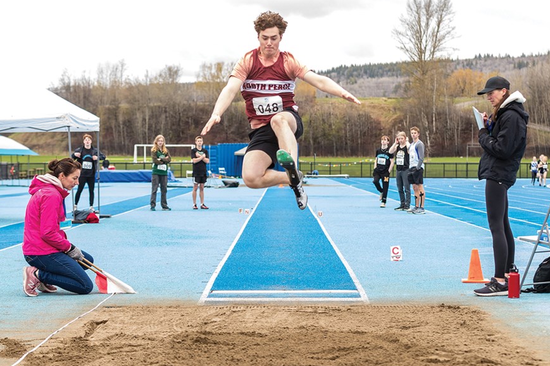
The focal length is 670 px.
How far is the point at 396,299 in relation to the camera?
6.40 m

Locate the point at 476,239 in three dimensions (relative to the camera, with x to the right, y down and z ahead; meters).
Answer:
(3.40, 0.95, 11.25)

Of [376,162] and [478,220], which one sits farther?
[376,162]

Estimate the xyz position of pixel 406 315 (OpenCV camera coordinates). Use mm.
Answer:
(1112, 1128, 5654)

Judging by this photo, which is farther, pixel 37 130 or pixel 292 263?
pixel 37 130

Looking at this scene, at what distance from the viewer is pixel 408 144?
654 inches

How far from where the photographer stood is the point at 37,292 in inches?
264

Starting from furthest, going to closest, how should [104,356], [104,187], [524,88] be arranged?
[524,88]
[104,187]
[104,356]

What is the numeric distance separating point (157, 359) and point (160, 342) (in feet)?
1.46

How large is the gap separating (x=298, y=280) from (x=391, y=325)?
7.25 feet

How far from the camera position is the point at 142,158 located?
7262cm

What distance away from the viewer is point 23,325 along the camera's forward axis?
5.40m

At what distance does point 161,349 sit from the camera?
15.0ft

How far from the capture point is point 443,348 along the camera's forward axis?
459 centimetres

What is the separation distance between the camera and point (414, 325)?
5275 mm

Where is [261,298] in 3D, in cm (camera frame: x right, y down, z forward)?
(-13, 112, 647)

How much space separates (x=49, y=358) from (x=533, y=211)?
15964 millimetres

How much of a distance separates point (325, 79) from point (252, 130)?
101cm

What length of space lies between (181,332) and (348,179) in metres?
38.8

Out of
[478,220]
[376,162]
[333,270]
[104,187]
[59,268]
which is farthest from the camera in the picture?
[104,187]

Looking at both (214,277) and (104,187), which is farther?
(104,187)

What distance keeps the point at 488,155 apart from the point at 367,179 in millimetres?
37436

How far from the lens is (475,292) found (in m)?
6.63
